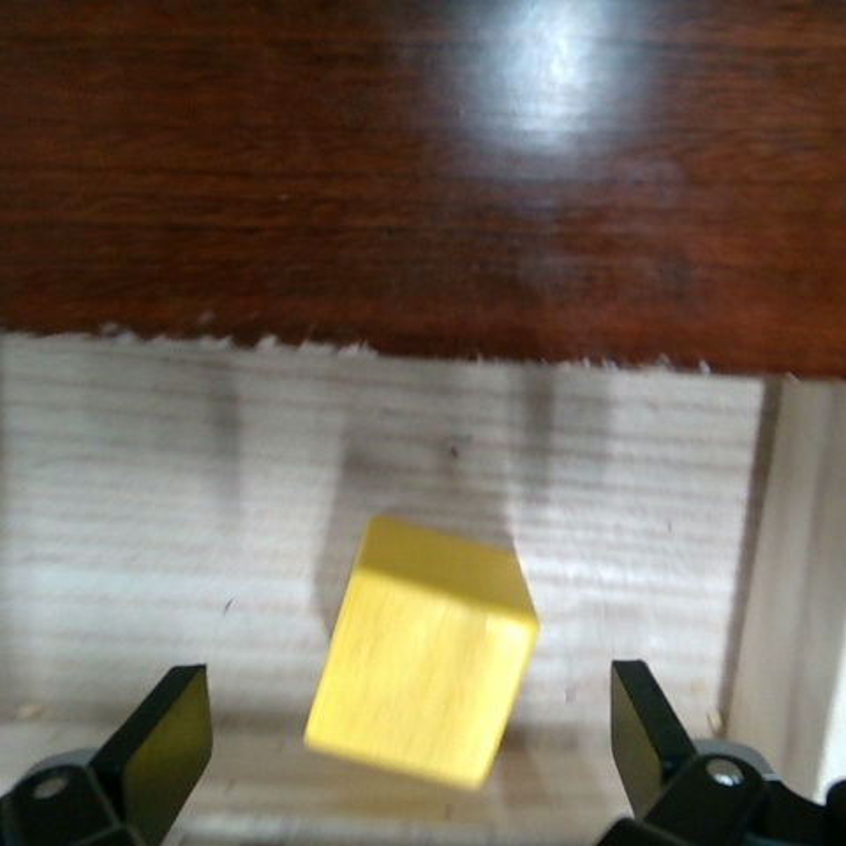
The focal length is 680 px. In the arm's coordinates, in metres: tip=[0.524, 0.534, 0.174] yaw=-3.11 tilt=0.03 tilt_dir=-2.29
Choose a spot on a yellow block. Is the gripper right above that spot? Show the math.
Yellow block: pixel (425, 644)
Where the gripper would land: (411, 658)
Gap right in the picture: about 0.003 m
Gap up in the picture: about 0.004 m
Picture right, in the arm's axes = (cos(yaw), sin(yaw)) = (cos(-3.11), sin(-3.11)) = (-1.000, -0.032)
Picture up, in the arm's axes = (-sin(yaw), cos(yaw)) = (0.032, -1.000)
Move = gap right * picture right + gap up * picture up = 0.003 * (-1.000, -0.032) + 0.004 * (0.032, -1.000) = (-0.003, -0.004) m
Goal = tip + move = (0.524, 0.534) + (-0.003, -0.004) = (0.521, 0.530) m
Length of the move = sqrt((-0.003)^2 + (-0.004)^2) = 0.005 m
Lined up (within 0.02 m)? 0.005 < 0.02, so yes
